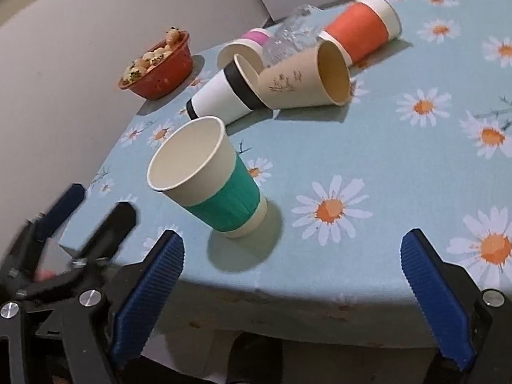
Operator: To push the light blue daisy cloth at (448, 141) off the farther of the photo's left and right edges, which side of it do I poke, right or left?
A) left
B) right
Robot: B)
Operator: Rotate the picture 90 degrees clockwise: which edge, top or bottom, is the orange cup at (369, 23) now closer to?
A) top
B) bottom
Robot: B)
Operator: In this photo, which way should my eyes move to go from the teal-banded cup at (235, 197) to the orange cup at (369, 23), left or right?
A) right
B) left
Robot: A)
